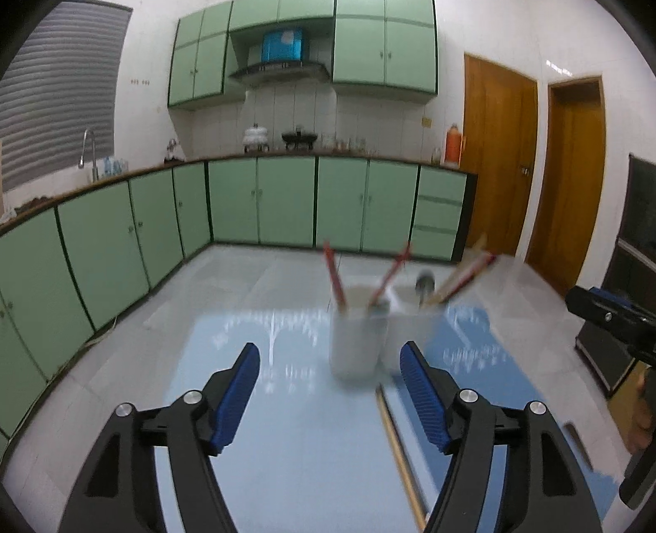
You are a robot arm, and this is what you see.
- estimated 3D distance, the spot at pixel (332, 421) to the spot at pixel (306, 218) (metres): 1.79
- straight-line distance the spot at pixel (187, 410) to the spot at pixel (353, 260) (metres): 1.92
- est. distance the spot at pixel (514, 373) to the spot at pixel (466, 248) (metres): 2.36
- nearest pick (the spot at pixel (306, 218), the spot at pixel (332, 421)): spot at pixel (332, 421)
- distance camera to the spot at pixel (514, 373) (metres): 0.33
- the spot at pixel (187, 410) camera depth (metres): 0.06
